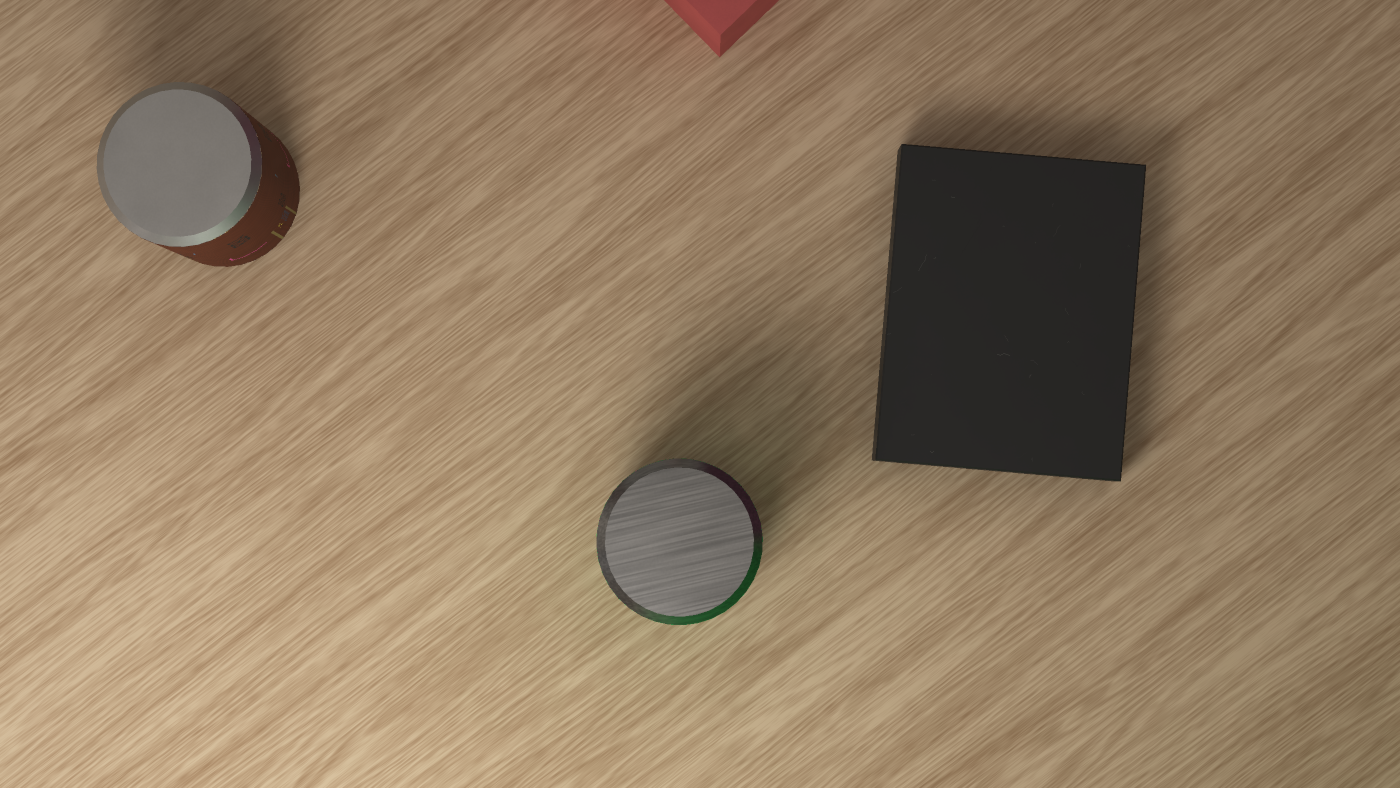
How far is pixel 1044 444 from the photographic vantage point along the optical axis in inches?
45.50

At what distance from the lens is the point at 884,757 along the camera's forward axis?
117.7 cm

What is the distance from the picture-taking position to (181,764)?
46.35 inches

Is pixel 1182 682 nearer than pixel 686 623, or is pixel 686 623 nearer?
pixel 686 623

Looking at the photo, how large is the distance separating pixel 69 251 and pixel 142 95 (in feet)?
0.452

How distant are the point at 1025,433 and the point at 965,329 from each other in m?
0.057

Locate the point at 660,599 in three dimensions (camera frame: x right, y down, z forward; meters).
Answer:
(-0.017, 0.091, 1.070)

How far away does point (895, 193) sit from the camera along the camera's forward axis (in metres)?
1.175

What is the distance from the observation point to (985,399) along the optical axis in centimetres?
115.7

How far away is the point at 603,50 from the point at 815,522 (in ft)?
0.833

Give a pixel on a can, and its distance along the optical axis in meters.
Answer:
(679,541), 1.071 meters

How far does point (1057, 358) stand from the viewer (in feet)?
3.797

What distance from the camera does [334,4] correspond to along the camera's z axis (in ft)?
3.905

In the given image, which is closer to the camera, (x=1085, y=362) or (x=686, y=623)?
(x=686, y=623)

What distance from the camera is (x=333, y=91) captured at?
1.189 m

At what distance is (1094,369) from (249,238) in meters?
0.404

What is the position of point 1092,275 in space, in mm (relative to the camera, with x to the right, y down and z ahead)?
(188, -57, 1159)
